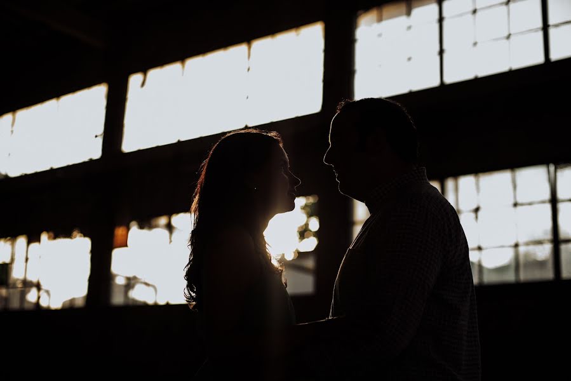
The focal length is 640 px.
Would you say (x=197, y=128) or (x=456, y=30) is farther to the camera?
(x=197, y=128)

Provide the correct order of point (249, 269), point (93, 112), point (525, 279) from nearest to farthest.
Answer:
point (249, 269), point (525, 279), point (93, 112)

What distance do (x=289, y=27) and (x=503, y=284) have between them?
492 centimetres

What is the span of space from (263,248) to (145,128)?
371 inches

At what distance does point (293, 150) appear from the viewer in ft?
29.5

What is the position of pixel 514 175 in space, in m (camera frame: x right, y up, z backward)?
(2.56, 0.17, -7.12)

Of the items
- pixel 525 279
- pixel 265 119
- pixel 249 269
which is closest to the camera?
pixel 249 269

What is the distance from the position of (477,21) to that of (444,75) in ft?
2.40

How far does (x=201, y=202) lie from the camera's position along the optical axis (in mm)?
2027

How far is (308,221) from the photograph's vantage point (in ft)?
34.4

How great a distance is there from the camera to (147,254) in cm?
1053

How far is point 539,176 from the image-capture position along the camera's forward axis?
6.95m

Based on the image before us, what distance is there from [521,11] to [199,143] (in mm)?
5006

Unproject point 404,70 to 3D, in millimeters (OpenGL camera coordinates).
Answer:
(1524, 1536, -8141)

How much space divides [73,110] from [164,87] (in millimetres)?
2532

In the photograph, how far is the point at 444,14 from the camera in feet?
25.8

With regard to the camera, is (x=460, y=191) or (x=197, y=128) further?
(x=197, y=128)

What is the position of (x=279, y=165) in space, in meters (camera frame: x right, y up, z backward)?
(-0.02, 0.08, -2.12)

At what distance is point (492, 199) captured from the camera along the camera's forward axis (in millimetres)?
7090

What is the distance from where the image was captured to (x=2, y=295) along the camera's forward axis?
12766 millimetres

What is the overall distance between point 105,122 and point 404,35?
234 inches

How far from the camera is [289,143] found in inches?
353

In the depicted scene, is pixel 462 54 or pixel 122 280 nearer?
pixel 462 54
